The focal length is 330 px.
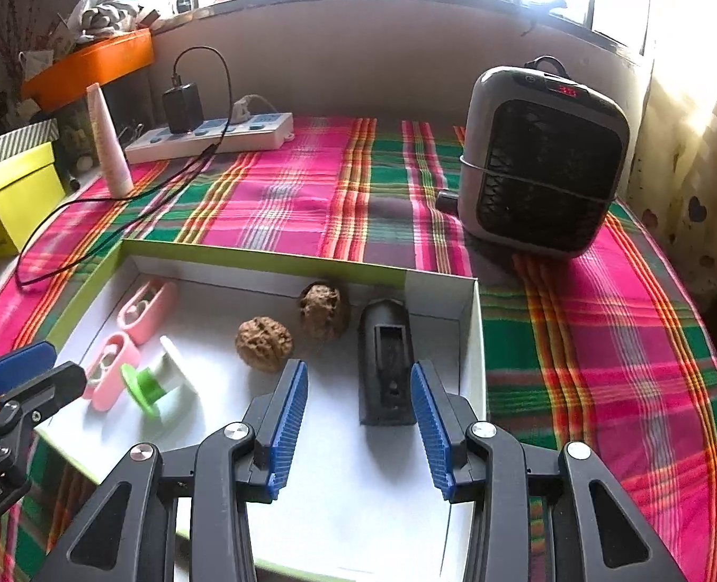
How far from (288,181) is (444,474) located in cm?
29.1

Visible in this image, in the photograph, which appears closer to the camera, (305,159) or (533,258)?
(533,258)

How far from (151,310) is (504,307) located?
0.729 feet

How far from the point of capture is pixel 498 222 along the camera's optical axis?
0.694 feet

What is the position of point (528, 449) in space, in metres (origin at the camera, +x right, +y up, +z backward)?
(0.046, -0.043, -0.072)

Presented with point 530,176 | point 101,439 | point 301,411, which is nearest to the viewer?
point 301,411

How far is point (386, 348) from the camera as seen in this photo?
15.0cm

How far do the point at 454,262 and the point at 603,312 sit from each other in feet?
0.405

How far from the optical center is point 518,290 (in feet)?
0.670

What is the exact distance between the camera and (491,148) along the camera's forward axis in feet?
0.592

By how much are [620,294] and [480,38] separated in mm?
426

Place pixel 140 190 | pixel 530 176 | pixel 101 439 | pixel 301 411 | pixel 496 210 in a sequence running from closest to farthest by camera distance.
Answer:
pixel 301 411 < pixel 101 439 < pixel 530 176 < pixel 496 210 < pixel 140 190

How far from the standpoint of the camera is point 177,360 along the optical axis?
13.4cm

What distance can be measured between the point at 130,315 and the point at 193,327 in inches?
1.77

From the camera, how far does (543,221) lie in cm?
19.7

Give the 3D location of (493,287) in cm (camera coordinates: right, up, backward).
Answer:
(9.1, 0.2, -20.7)

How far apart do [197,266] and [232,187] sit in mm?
131

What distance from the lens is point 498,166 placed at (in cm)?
18.6

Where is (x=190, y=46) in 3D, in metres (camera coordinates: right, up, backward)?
(-0.303, 0.440, -0.406)

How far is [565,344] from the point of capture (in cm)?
17.4

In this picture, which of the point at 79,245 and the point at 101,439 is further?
the point at 79,245

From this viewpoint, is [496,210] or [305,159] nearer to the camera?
[496,210]

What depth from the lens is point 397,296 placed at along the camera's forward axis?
179 millimetres
